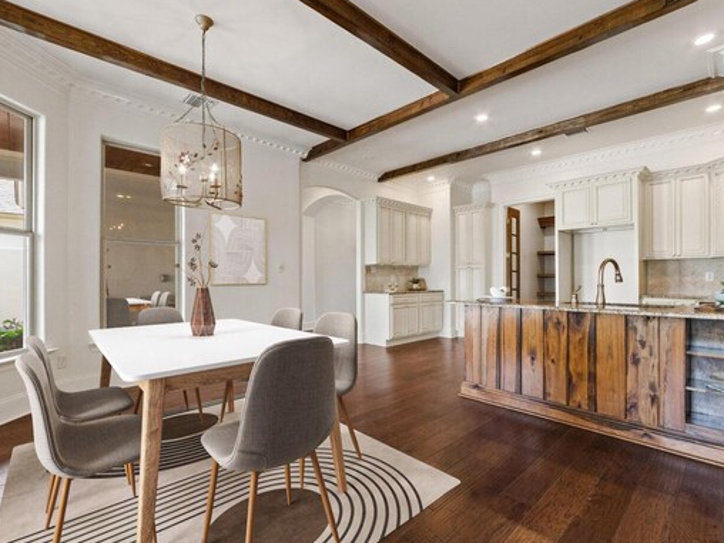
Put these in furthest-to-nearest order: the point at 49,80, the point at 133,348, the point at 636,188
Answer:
the point at 636,188 > the point at 49,80 > the point at 133,348

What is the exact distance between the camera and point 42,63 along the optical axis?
128 inches

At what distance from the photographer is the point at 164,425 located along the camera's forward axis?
2.84 m

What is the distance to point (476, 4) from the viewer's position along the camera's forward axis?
255 cm

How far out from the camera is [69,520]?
5.61 feet

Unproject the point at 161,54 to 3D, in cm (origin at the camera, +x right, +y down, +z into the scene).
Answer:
(-175, -189, 322)

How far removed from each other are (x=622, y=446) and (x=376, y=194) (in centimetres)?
546

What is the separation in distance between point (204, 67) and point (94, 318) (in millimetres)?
2678

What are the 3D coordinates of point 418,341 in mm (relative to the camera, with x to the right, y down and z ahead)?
(1064, 1320, 6511)

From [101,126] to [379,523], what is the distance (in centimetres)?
442

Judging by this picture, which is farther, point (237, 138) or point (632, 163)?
point (632, 163)

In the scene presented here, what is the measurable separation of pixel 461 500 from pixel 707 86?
4.37 meters

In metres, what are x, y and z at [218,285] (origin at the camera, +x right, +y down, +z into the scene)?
(-1.81, 0.19, 4.55)

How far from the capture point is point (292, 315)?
2.95 metres

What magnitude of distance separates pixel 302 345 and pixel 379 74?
307cm

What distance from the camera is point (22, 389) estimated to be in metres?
3.17

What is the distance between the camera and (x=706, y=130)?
4417 mm

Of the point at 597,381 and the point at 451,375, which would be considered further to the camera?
the point at 451,375

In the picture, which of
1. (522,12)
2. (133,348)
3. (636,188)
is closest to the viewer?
(133,348)

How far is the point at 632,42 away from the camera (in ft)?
9.38

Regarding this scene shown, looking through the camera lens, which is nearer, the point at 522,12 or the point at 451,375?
the point at 522,12

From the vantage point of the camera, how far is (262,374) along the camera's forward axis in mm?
1227

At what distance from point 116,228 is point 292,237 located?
7.00 ft
